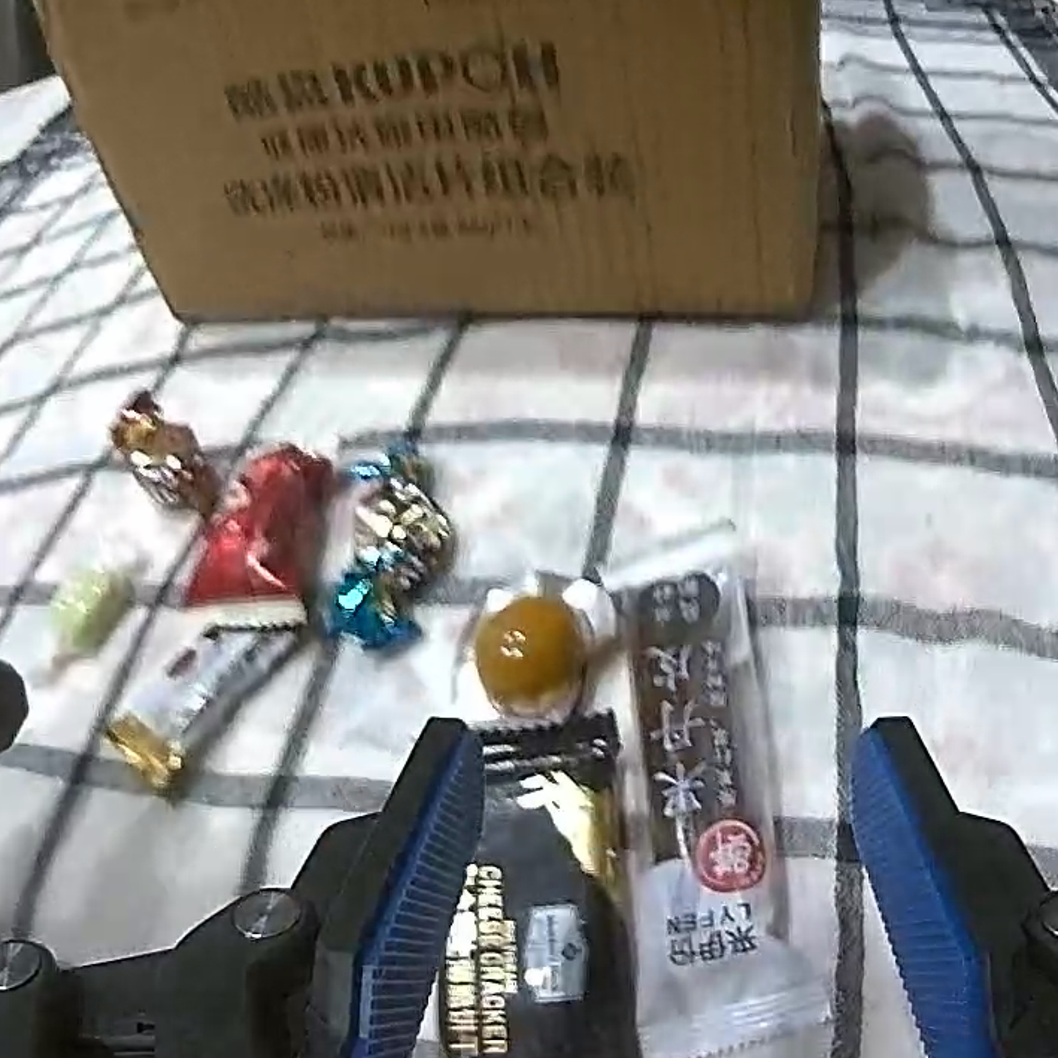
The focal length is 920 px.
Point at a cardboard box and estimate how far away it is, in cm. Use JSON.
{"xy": [500, 51], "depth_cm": 21.2}
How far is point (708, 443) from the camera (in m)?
0.242
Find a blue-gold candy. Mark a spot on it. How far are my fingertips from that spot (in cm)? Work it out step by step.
Where the fingertips would meet: at (674, 744), depth ≈ 12.9 cm
Blue-gold candy: at (400, 530), depth ≈ 21.5 cm
Ahead = object depth − fingertip depth = 21.5 − 12.9 = 8.6 cm
Right of the fingertips ≈ -6.5 cm
Down from the fingertips ≈ -2.7 cm
Straight-line distance = √(ahead² + right² + down²) = √(8.6² + (-6.5)² + (-2.7)²) = 11.1 cm
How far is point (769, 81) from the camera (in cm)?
21.1
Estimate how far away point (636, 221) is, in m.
0.250
